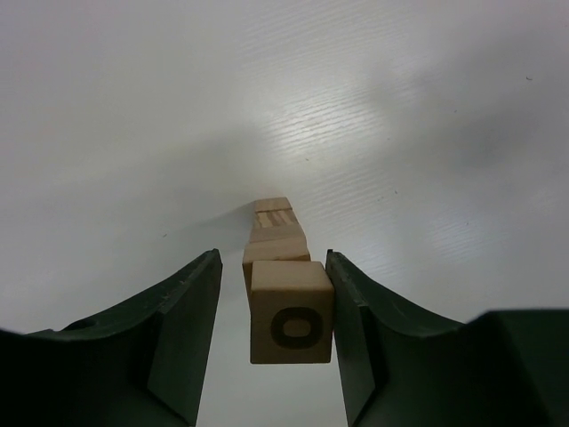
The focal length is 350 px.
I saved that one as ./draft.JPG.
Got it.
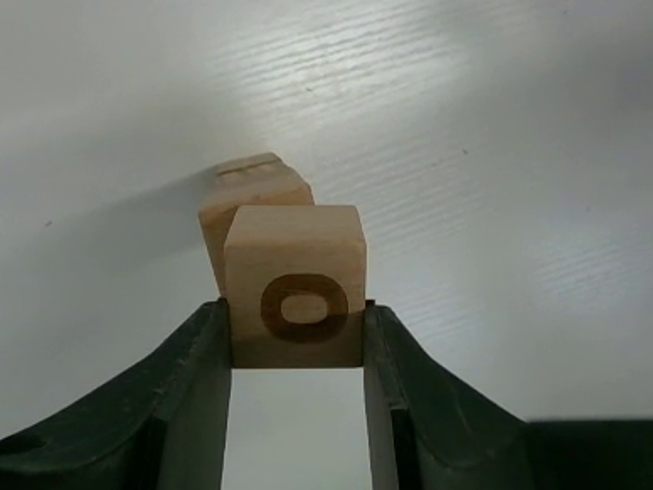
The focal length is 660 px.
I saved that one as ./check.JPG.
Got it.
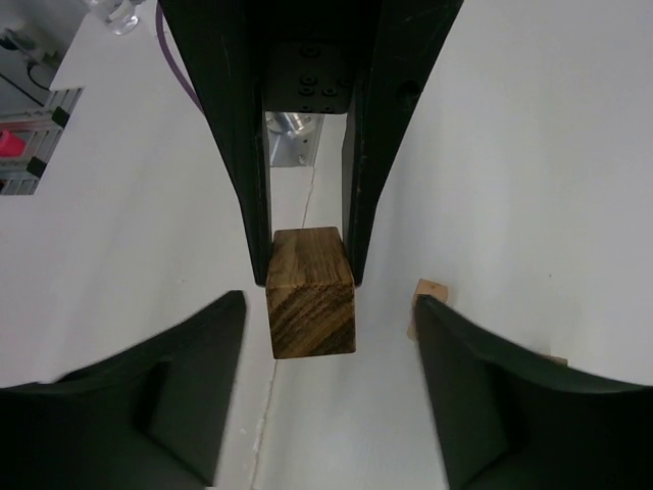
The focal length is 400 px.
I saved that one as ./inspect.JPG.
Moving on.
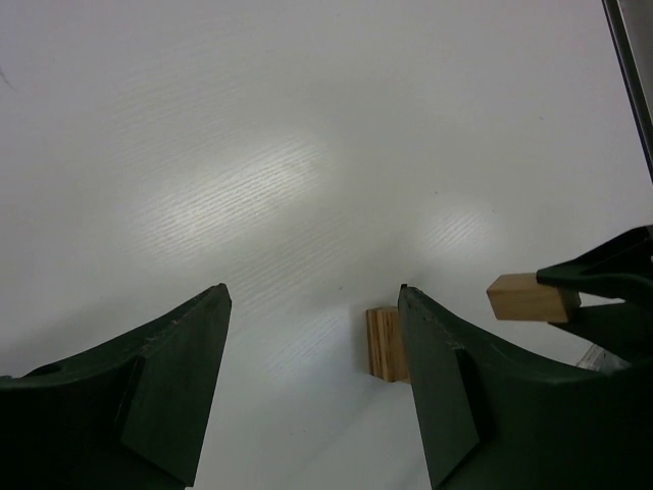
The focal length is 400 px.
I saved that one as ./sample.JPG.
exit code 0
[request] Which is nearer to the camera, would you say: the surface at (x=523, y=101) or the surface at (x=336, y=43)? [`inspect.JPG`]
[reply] surface at (x=336, y=43)
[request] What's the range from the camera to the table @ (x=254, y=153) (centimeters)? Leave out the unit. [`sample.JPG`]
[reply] 31.2
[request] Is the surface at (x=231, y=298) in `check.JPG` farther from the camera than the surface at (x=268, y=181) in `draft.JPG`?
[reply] no
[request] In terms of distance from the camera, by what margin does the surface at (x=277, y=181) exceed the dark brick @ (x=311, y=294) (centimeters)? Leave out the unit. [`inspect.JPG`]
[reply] 41.4
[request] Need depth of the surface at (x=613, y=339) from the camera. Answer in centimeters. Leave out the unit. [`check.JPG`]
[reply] 39.4
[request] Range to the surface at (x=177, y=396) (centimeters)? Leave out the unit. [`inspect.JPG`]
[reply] 8.7
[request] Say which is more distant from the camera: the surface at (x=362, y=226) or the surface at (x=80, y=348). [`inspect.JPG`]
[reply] surface at (x=80, y=348)
